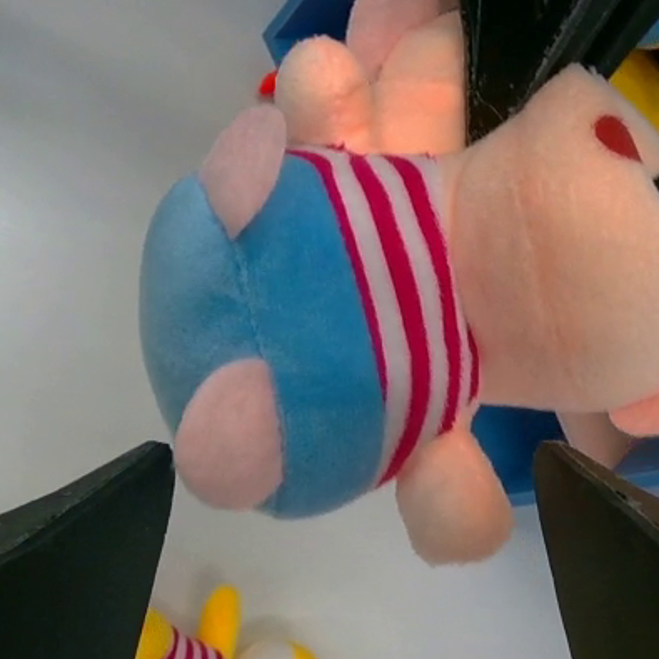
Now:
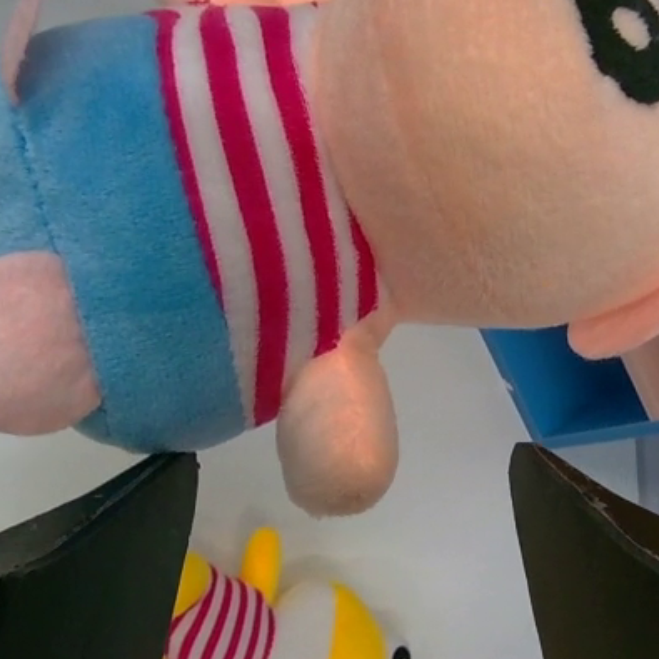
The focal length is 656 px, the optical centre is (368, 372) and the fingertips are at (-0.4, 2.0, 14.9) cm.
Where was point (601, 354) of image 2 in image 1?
[641, 431]
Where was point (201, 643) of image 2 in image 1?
out of view
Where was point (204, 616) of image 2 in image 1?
out of view
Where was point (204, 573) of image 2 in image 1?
[165, 634]
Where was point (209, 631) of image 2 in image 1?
out of view
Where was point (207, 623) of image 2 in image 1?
out of view
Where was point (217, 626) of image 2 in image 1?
out of view
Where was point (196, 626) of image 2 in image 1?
out of view
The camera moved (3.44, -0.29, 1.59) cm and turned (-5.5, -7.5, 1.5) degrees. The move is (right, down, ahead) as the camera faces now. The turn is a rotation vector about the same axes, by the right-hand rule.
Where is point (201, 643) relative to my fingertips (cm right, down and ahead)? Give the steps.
Same point in image 1: out of view, so can't triangulate
Depth ≈ 36.6 cm
Right of the camera = (x − centre x) × depth / focal length = (201 − 368) × 36.6 / 656 = -9.3 cm
Down from the camera = (y − centre y) × depth / focal length = (643 − 372) × 36.6 / 656 = 15.1 cm
Offset = (right, down, depth) − fingertips = (-9.3, 15.1, 36.6) − (-0.4, 2.0, 14.9) = (-8.9, 13.1, 21.7) cm
Between the fingers? no
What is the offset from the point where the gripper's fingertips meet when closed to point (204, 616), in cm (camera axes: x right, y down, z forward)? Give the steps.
Same point in image 1: out of view, so can't triangulate
Depth ≈ 37.1 cm
Right of the camera = (x − centre x) × depth / focal length = (204 − 368) × 37.1 / 656 = -9.3 cm
Down from the camera = (y − centre y) × depth / focal length = (616 − 372) × 37.1 / 656 = 13.8 cm
Offset = (right, down, depth) − fingertips = (-9.3, 13.8, 37.1) − (-0.4, 2.0, 14.9) = (-8.9, 11.8, 22.2) cm
Between the fingers? no
